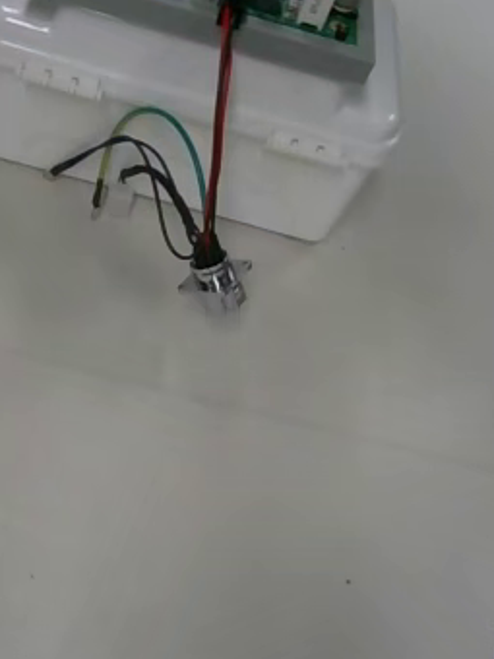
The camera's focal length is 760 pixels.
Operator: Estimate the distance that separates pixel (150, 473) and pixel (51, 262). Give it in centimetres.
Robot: Around 14.6cm
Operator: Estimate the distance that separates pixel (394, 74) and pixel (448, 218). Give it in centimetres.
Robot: Around 15.3cm
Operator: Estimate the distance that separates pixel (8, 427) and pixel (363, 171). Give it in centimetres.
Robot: Around 25.4cm
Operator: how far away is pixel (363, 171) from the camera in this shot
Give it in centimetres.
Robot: Around 46.4cm
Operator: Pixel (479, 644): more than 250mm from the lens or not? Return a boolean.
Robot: True
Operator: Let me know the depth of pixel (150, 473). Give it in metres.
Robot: Around 0.404m
